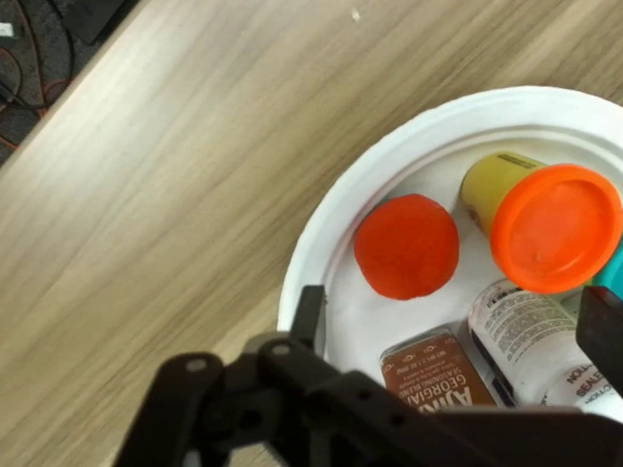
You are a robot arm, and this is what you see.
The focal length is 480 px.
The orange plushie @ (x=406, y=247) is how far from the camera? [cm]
19.9cm
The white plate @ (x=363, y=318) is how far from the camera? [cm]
24.1cm
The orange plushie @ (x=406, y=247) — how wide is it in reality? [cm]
4.6cm
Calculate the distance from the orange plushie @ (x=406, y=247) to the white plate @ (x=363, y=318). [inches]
2.3in
